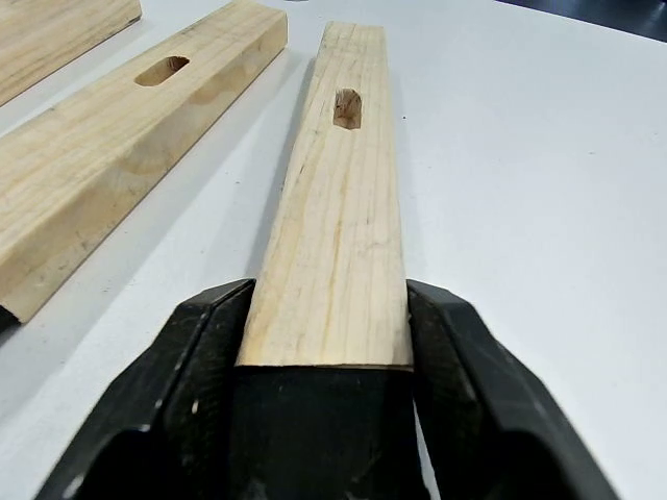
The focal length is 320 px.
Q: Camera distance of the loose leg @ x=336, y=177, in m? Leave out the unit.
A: 0.107
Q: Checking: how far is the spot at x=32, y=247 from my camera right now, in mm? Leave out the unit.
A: 85
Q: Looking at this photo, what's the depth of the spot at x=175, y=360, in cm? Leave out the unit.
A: 5.9
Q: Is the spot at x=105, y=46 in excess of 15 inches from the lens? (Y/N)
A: N
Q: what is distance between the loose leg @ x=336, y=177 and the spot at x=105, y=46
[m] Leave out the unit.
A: 0.184
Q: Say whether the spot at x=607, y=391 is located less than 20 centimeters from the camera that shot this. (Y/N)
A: Y
